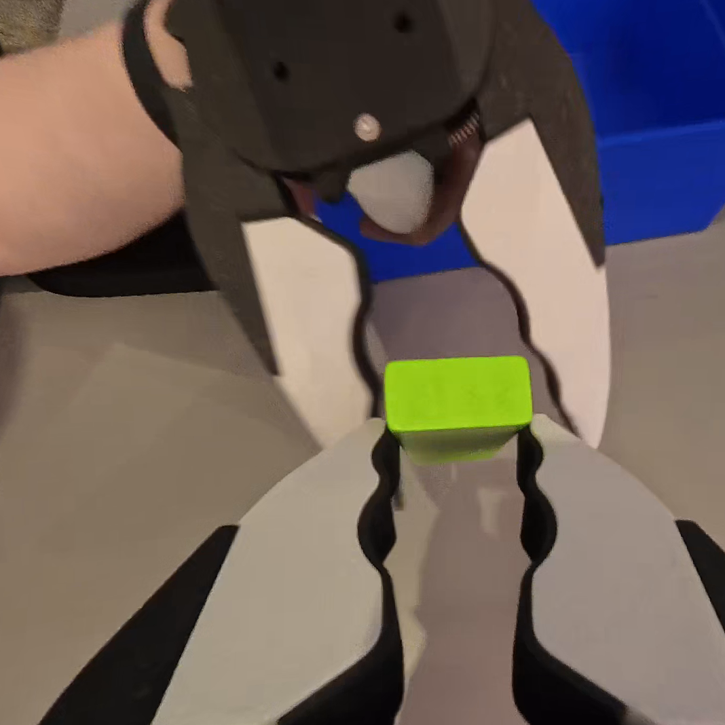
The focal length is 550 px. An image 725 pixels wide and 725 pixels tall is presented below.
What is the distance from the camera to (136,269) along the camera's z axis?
40.7 centimetres

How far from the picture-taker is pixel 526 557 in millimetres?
290

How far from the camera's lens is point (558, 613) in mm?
69

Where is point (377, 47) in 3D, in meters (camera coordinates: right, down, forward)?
(0.006, -0.071, 0.143)

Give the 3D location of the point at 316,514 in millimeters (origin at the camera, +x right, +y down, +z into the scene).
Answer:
(-8, 27, 96)

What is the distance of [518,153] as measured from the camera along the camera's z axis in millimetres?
144

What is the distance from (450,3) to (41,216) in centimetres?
28.0

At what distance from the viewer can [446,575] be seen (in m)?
0.293

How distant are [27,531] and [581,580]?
360 millimetres

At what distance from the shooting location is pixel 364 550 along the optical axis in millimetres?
89

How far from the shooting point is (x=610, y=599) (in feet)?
0.228

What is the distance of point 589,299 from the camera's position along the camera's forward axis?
0.146 meters

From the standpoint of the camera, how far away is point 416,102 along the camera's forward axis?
0.143 metres

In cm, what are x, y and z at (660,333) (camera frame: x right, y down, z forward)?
(19.9, -1.9, 34.4)
